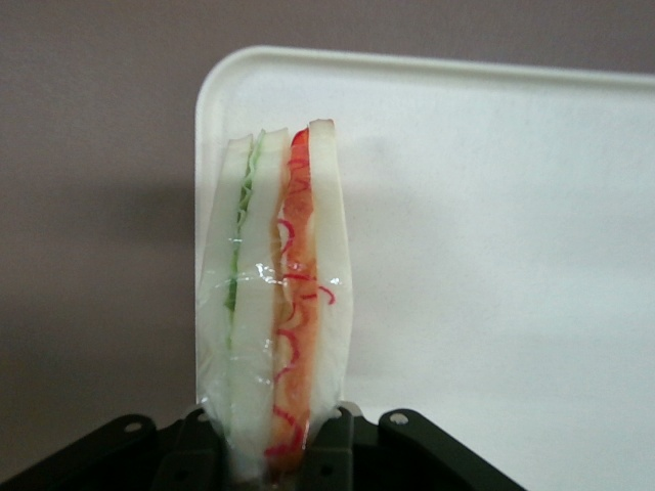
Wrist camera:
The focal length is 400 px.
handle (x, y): not found
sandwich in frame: yep
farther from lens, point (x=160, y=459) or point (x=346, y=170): point (x=346, y=170)
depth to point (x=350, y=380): 232 millimeters
